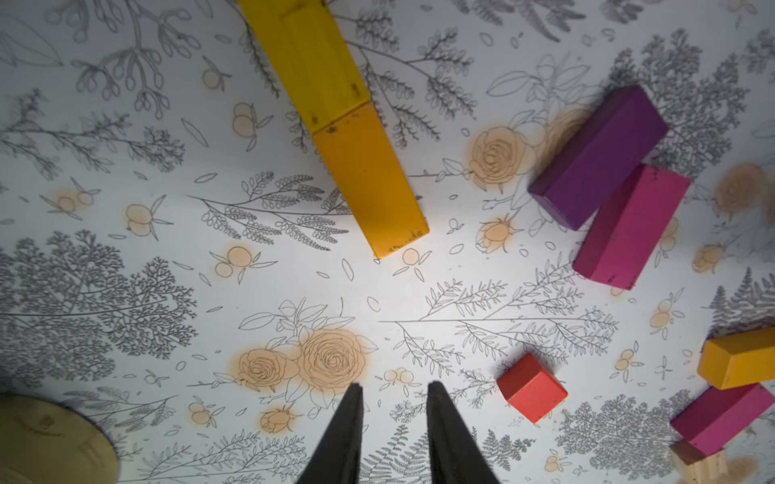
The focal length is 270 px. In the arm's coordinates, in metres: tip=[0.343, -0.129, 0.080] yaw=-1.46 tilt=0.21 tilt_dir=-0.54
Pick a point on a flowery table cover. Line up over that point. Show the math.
Flowery table cover: at (419, 284)
Where the gripper would land: (377, 300)
Gap right in the image ≈ 0.024 m
Gap up in the image ≈ 0.007 m
Image right, in the arm's axes = (cos(yaw), sin(yaw)) = (cos(-1.46), sin(-1.46)) = (0.111, -0.994)
Image up, in the arm's axes = (-sin(yaw), cos(yaw)) = (0.994, 0.111)
Move = gap right × image right + gap up × image up = 0.024 × (0.111, -0.994) + 0.007 × (0.994, 0.111) = (0.010, -0.023) m
Goal = tip + move = (0.343, -0.129) + (0.010, -0.023) = (0.353, -0.152) m
Distance to move = √(0.010² + (-0.023)²) = 0.025 m
Lined up already (within 0.02 m)? 0.025 ≥ 0.02, so no
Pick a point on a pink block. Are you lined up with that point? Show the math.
Pink block: at (628, 226)
Where the gripper would land: (377, 300)
Gap right in the image ≈ 0.127 m
Gap up in the image ≈ 0.041 m
Image right, in the arm's axes = (cos(yaw), sin(yaw)) = (cos(-1.46), sin(-1.46)) = (0.111, -0.994)
Image up, in the arm's axes = (-sin(yaw), cos(yaw)) = (0.994, 0.111)
Move = gap right × image right + gap up × image up = 0.127 × (0.111, -0.994) + 0.041 × (0.994, 0.111) = (0.055, -0.122) m
Goal = tip + move = (0.343, -0.129) + (0.055, -0.122) = (0.398, -0.251) m
Distance to move = √(0.055² + (-0.122)²) = 0.134 m
Lined up (within 0.02 m)? 0.134 ≥ 0.02, so no
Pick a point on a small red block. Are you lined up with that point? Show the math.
Small red block: at (532, 388)
Where the gripper would land: (377, 300)
Gap right in the image ≈ 0.093 m
Gap up in the image ≈ -0.055 m
Image right, in the arm's axes = (cos(yaw), sin(yaw)) = (cos(-1.46), sin(-1.46)) = (0.111, -0.994)
Image up, in the arm's axes = (-sin(yaw), cos(yaw)) = (0.994, 0.111)
Move = gap right × image right + gap up × image up = 0.093 × (0.111, -0.994) + (-0.055) × (0.994, 0.111) = (-0.044, -0.099) m
Goal = tip + move = (0.343, -0.129) + (-0.044, -0.099) = (0.299, -0.228) m
Distance to move = √((-0.044)² + (-0.099)²) = 0.108 m
Lined up (within 0.02 m)? 0.108 ≥ 0.02, so no
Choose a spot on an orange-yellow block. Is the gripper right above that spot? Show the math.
Orange-yellow block: at (369, 180)
Where the gripper would land: (377, 300)
Gap right in the image ≈ -0.004 m
Gap up in the image ≈ 0.065 m
Image right, in the arm's axes = (cos(yaw), sin(yaw)) = (cos(-1.46), sin(-1.46)) = (0.111, -0.994)
Image up, in the arm's axes = (-sin(yaw), cos(yaw)) = (0.994, 0.111)
Move = gap right × image right + gap up × image up = -0.004 × (0.111, -0.994) + 0.065 × (0.994, 0.111) = (0.064, 0.011) m
Goal = tip + move = (0.343, -0.129) + (0.064, 0.011) = (0.407, -0.118) m
Distance to move = √(0.064² + 0.011²) = 0.065 m
Lined up (within 0.02 m)? 0.065 ≥ 0.02, so no
